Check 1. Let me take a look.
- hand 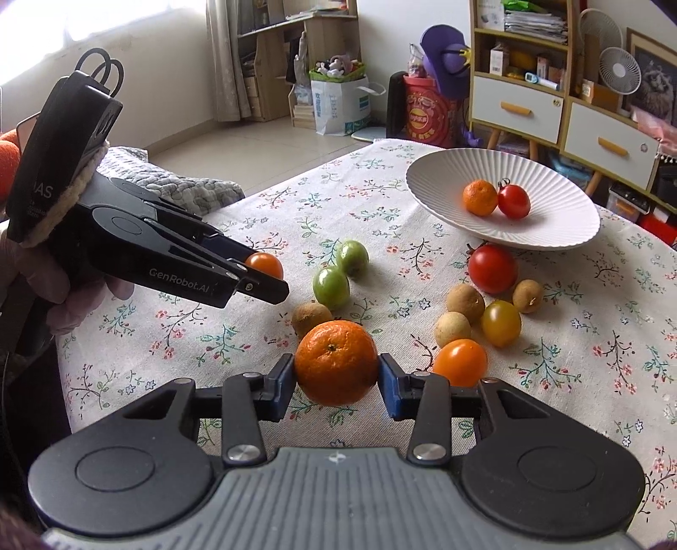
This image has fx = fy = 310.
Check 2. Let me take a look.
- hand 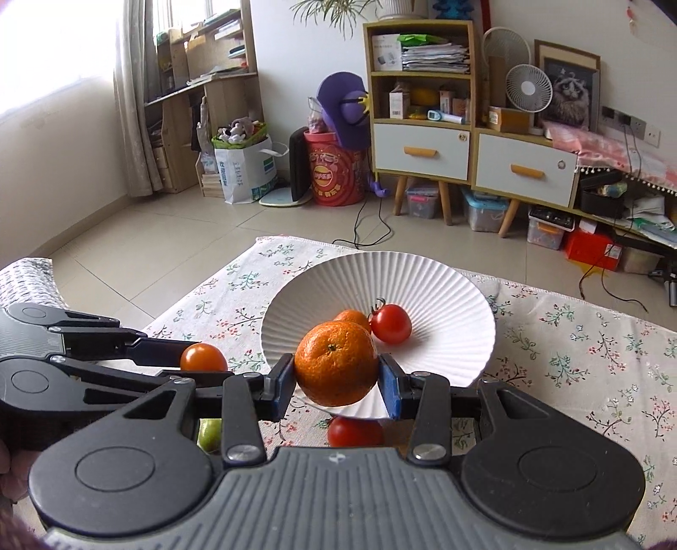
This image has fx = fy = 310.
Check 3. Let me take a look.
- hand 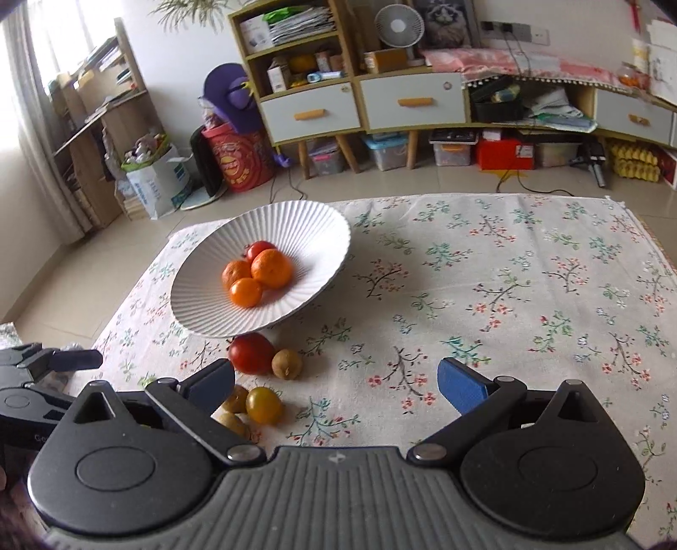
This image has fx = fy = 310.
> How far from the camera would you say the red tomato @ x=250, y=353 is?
around 9.9 inches
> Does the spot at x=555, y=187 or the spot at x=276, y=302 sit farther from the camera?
the spot at x=555, y=187
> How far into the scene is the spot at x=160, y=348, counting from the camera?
around 12.6 inches
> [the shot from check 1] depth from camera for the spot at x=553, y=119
around 31.5 inches
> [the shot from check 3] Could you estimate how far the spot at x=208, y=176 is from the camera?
around 52.5 inches
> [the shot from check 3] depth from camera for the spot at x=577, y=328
around 8.4 inches
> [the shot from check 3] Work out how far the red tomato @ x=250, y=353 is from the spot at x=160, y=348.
around 5.9 inches
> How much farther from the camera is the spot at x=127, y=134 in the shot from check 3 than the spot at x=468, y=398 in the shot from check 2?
48.7 inches
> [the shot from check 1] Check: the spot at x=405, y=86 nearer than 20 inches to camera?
no
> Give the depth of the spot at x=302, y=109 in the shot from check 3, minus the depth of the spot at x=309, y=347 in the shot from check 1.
36.1 inches
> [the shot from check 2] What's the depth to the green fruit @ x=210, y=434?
around 8.4 inches
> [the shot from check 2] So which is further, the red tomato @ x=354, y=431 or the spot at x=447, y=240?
the spot at x=447, y=240
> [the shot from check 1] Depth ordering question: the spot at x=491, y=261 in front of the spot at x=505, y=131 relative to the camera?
yes
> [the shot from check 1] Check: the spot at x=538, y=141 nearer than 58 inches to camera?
yes
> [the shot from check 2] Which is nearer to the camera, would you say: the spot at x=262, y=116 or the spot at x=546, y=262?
the spot at x=546, y=262
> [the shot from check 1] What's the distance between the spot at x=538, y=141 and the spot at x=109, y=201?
around 49.8 inches
